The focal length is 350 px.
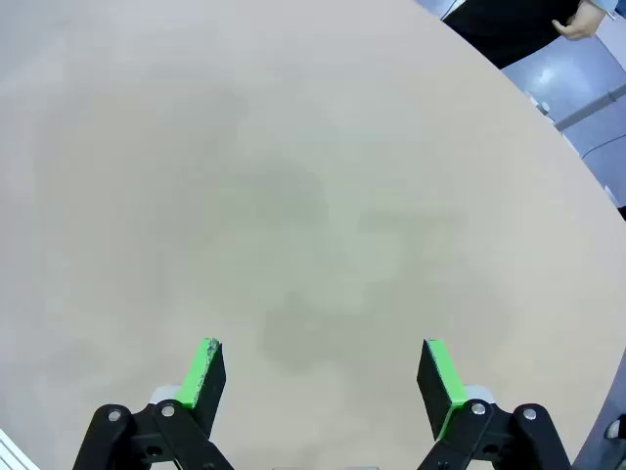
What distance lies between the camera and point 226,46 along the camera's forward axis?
0.261 metres

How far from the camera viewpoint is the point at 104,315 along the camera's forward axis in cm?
21.9

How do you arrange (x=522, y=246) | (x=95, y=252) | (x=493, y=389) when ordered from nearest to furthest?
1. (x=95, y=252)
2. (x=493, y=389)
3. (x=522, y=246)

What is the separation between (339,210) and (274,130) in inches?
3.05

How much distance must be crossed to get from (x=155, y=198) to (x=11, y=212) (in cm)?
13.7

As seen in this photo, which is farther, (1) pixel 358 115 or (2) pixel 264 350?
(1) pixel 358 115

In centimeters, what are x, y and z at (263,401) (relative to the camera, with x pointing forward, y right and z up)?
(23.0, -3.6, -11.3)

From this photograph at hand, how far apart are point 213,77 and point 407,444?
32.8cm

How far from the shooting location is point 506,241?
0.278 metres

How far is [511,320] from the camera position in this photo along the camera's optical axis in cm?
26.9

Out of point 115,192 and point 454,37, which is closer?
point 115,192

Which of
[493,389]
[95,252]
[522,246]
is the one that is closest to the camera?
[95,252]

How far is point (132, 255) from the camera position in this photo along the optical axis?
0.229 m

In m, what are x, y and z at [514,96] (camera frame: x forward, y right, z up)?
(0.305, 0.207, 0.149)

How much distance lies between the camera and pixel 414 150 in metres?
0.274

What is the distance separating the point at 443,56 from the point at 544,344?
0.289 metres

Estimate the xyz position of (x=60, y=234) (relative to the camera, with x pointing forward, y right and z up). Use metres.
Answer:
(0.220, -0.193, 0.005)

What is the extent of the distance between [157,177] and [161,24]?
149 millimetres

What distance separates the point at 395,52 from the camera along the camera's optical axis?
28.6 cm

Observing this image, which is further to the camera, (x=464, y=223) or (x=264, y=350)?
(x=464, y=223)

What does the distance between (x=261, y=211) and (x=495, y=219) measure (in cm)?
19.6

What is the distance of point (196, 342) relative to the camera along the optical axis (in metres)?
0.228

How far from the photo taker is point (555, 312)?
0.915ft
